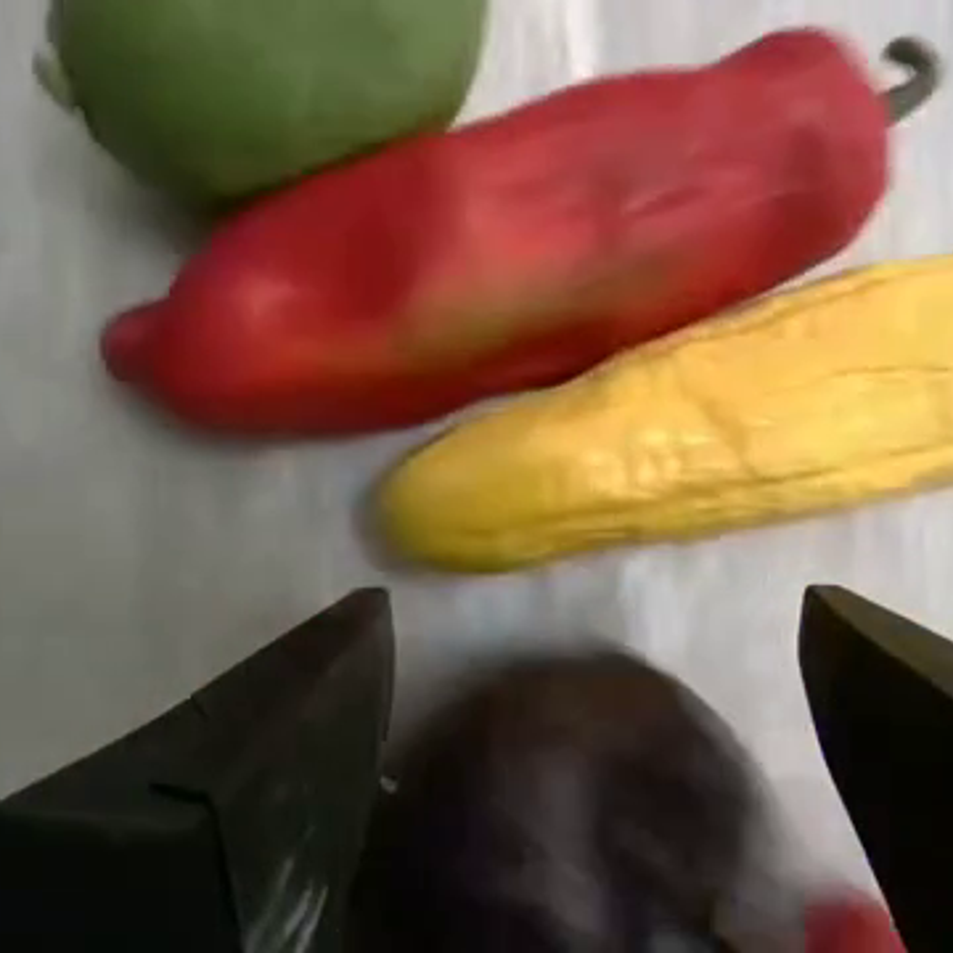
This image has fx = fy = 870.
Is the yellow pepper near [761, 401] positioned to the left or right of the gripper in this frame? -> right
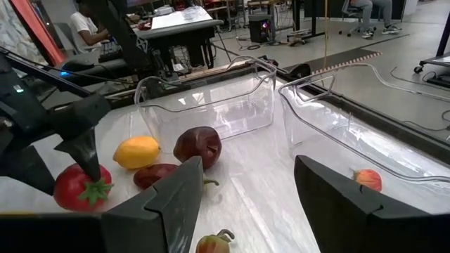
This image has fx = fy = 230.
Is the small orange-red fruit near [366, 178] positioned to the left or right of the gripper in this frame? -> right
